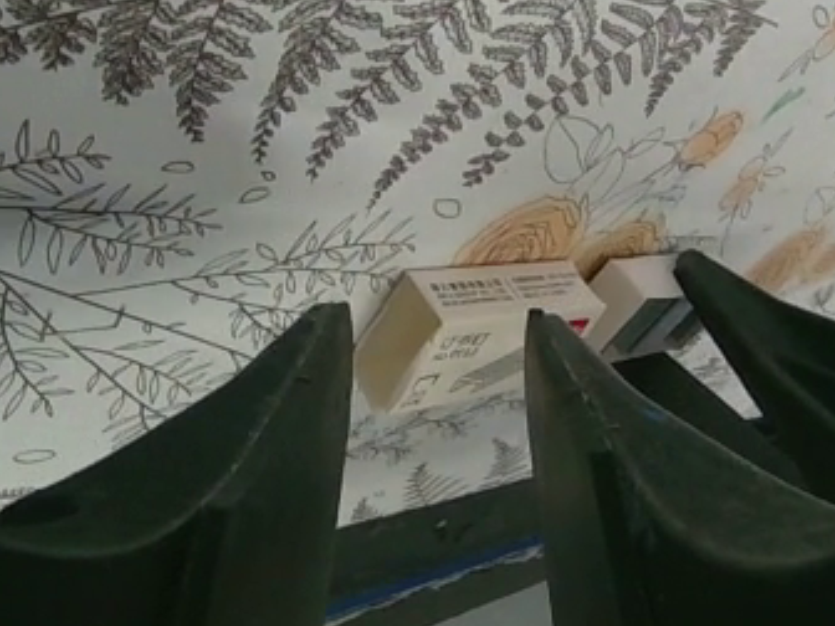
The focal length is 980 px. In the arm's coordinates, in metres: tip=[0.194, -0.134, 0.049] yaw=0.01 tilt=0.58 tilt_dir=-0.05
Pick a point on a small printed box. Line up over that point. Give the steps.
Small printed box: pixel (446, 344)
Where the gripper would land: (328, 182)
Offset right in the picture ≈ 0.015 m
Offset up in the picture ≈ -0.048 m
Picture right, in the arm's axes = (cos(yaw), sin(yaw)) = (cos(0.01), sin(0.01)) = (1.000, 0.010)
Picture up, in the arm's axes = (-sin(yaw), cos(yaw)) = (-0.010, 1.000)
Move = offset right × picture right + offset up × picture up = 0.015 × (1.000, 0.010) + (-0.048) × (-0.010, 1.000) = (0.015, -0.048) m
Goal = tip + move = (0.194, -0.134) + (0.015, -0.048) = (0.209, -0.182) m
Distance to move = √(0.015² + (-0.048)²) = 0.050 m
Already lined up (within 0.02 m)? 0.050 ≥ 0.02, so no
